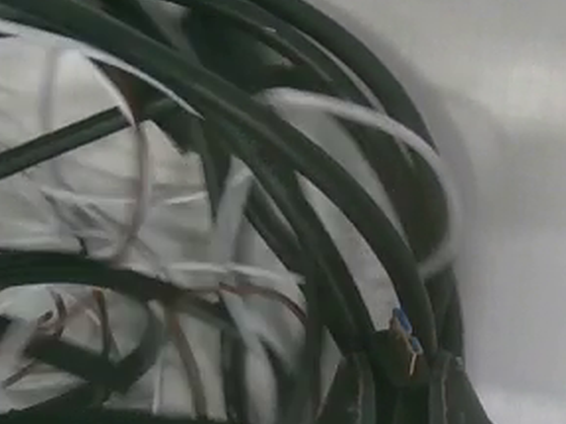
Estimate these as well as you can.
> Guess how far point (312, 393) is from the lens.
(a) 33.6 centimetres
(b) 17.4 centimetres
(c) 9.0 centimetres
b
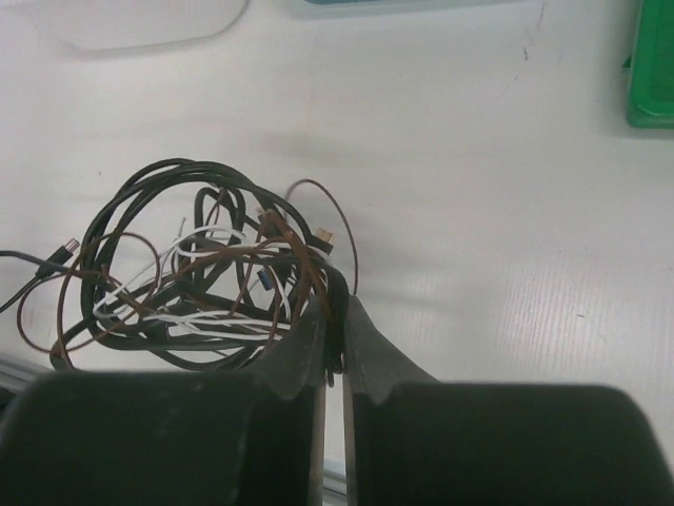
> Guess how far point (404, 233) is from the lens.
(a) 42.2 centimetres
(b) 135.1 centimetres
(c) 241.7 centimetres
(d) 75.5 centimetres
a
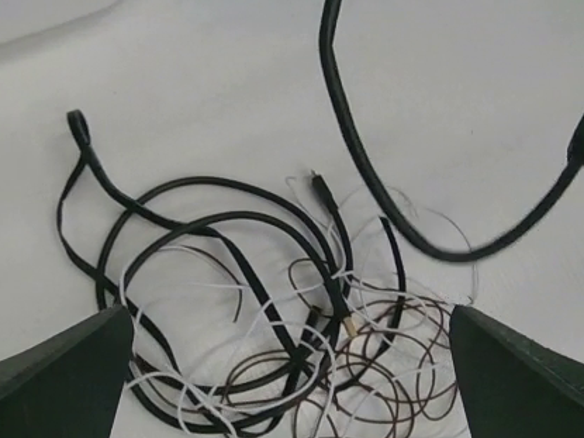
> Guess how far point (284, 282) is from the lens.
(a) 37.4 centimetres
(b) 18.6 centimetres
a
